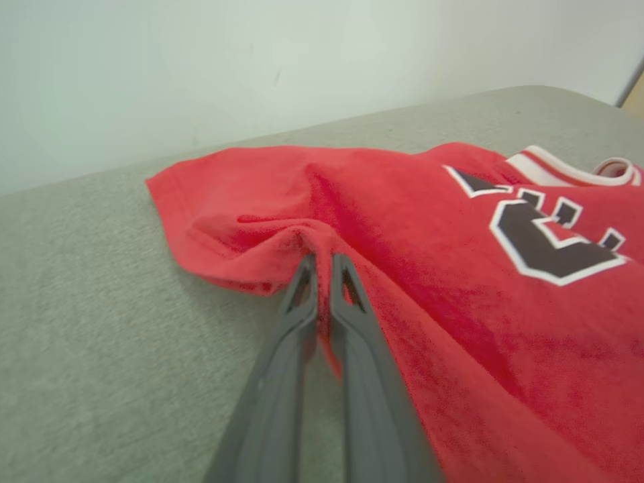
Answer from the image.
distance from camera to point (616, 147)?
0.328 meters
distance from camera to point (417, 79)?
0.563 meters
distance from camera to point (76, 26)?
0.286 meters
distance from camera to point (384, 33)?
0.477 meters
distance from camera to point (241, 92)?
0.411 meters
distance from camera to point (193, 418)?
0.111 meters
